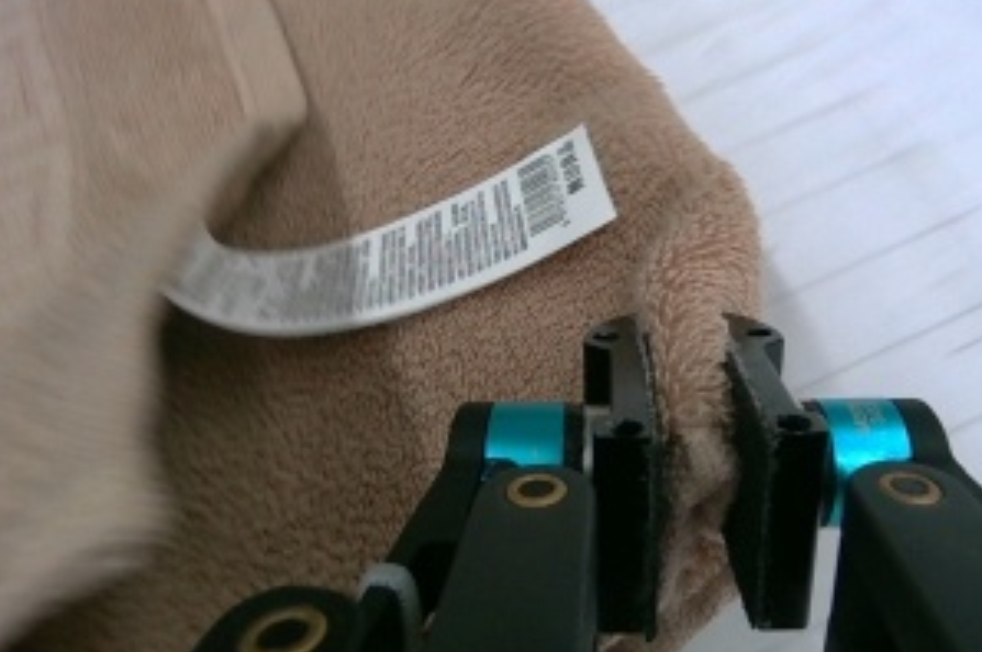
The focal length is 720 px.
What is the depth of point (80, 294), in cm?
16.3
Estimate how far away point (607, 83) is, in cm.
16.6
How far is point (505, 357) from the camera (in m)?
0.135
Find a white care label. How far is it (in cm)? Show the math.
Location: (403, 258)
Endpoints: (180, 309), (605, 189)
Size in pixels = sqrt((605 - 180)^2 + (309 - 189)^2) = 442 px
True size ≈ 9.5 cm
Distance from the camera = focal length * true size / size in pixels = 720 * 9.5 / 442 = 15.5 cm
